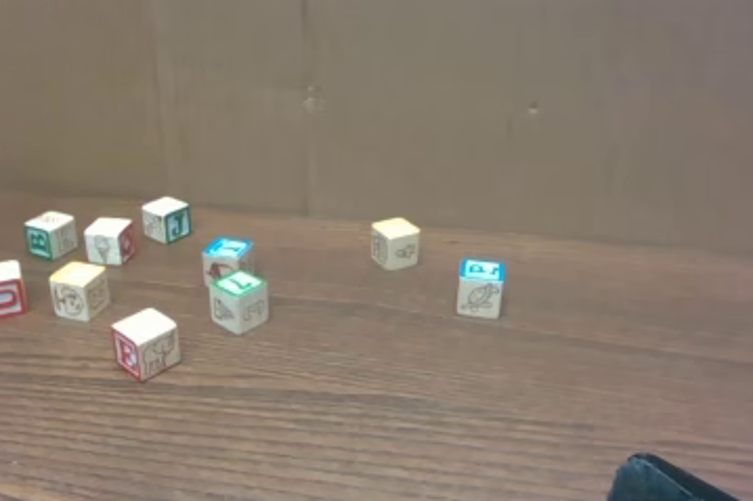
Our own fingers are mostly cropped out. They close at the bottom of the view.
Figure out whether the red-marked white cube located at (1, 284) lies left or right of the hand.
left
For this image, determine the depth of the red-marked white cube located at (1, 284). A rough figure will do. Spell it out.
forty-eight centimetres
